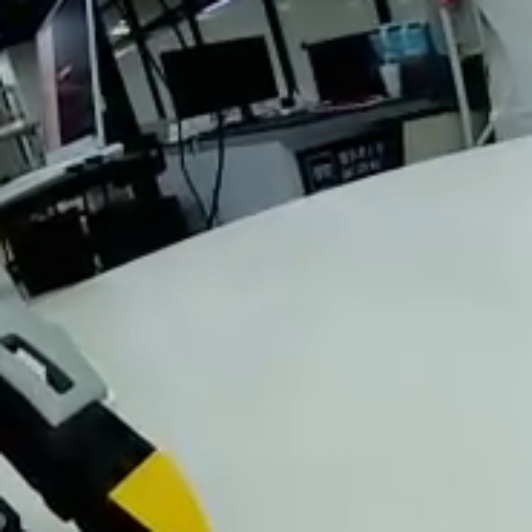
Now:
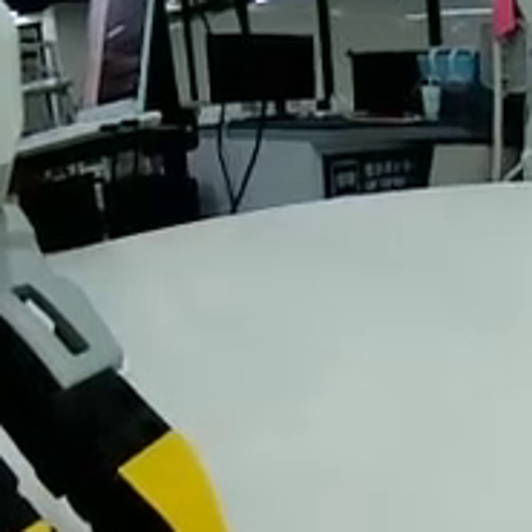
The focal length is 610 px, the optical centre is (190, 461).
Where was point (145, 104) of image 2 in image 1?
[105, 139]
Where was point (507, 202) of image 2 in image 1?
[475, 168]
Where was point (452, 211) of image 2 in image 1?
[422, 187]
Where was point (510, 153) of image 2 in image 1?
[478, 117]
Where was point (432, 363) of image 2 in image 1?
[411, 343]
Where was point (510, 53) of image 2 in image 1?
[459, 16]
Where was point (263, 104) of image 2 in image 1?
[228, 112]
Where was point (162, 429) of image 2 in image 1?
[147, 451]
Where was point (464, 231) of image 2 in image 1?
[434, 206]
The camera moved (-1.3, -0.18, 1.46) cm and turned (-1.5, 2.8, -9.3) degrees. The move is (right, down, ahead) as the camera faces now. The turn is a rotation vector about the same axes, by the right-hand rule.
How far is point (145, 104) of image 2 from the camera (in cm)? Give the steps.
In image 1: (105, 139)
Lens distortion: too large to triangulate
Depth ≈ 60.8 cm
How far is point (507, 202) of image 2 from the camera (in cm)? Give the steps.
In image 1: (475, 168)
Lens distortion: too large to triangulate
Depth ≈ 63.6 cm
